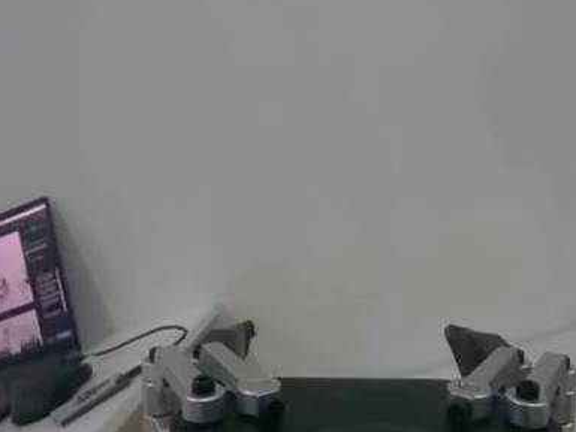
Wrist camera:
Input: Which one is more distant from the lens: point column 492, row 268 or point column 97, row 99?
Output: Point column 97, row 99.
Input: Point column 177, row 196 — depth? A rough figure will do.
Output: Roughly 83 cm.
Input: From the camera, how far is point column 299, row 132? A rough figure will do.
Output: Roughly 76 cm.
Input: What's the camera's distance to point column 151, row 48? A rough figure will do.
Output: Roughly 80 cm.
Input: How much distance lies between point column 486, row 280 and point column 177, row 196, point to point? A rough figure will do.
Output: Roughly 51 cm.
